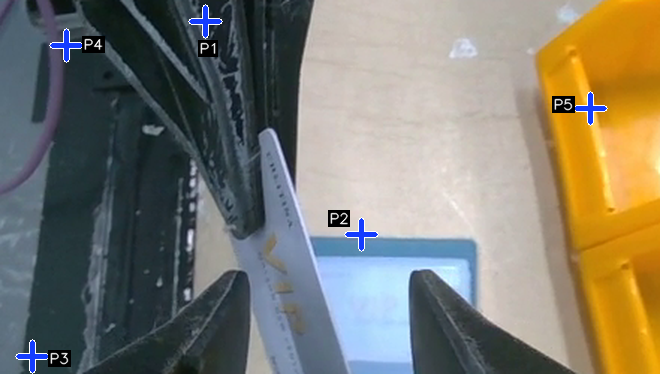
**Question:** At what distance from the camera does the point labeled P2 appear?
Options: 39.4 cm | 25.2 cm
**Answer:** 39.4 cm

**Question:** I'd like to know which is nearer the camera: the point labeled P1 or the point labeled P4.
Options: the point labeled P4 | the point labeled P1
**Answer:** the point labeled P1

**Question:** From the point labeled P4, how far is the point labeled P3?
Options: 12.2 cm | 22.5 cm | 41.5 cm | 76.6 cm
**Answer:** 22.5 cm

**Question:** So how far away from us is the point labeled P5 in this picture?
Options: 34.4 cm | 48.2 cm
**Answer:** 34.4 cm

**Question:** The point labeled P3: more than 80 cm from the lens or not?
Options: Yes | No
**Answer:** No

